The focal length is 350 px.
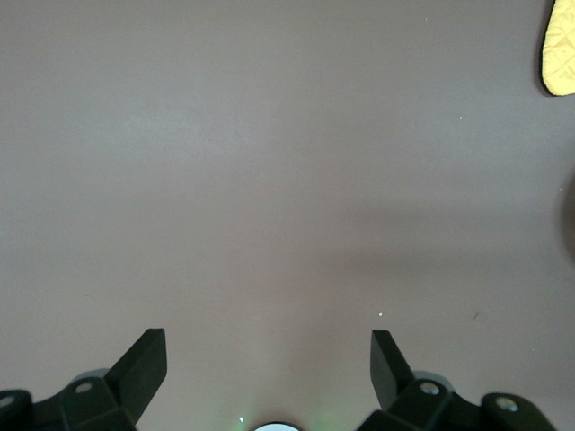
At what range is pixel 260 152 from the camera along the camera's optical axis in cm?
63.4

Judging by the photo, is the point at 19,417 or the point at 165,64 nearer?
the point at 19,417

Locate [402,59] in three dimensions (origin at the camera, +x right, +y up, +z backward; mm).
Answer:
(197, 280, -606)

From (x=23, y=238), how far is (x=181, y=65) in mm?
450

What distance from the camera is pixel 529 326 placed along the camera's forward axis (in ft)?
2.237

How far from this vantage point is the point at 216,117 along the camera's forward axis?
62.5 cm

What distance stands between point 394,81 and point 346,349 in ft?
1.695

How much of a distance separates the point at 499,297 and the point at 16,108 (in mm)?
972

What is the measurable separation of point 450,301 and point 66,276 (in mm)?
754

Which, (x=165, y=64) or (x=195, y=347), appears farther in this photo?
(x=195, y=347)

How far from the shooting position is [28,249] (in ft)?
2.198

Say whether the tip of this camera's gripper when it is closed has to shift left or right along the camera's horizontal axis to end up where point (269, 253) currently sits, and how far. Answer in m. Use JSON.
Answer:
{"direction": "left", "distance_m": 0.028}

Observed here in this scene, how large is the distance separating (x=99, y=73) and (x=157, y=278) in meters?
0.391

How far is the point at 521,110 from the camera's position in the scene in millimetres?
617

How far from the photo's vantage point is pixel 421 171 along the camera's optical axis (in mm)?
636

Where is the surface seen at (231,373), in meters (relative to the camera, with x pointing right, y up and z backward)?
(-0.120, -0.313, -0.706)

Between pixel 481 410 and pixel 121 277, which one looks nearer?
pixel 481 410

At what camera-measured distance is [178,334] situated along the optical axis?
694 mm

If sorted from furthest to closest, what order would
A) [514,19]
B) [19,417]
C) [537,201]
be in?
1. [537,201]
2. [514,19]
3. [19,417]

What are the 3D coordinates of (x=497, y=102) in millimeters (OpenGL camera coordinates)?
(369, 208, -615)

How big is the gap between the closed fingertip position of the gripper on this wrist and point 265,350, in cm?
57.1

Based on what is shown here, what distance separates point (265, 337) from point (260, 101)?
1.482 feet

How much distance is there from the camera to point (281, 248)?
2.173 feet

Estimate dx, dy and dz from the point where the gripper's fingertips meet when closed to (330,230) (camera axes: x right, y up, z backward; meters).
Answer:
(0.085, 0.042, -0.491)

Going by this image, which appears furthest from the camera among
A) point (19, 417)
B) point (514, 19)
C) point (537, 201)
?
point (537, 201)

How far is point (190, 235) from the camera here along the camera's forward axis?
66.1cm

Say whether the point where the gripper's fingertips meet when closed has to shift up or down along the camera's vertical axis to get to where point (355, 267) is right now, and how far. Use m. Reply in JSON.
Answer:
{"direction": "down", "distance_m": 0.029}
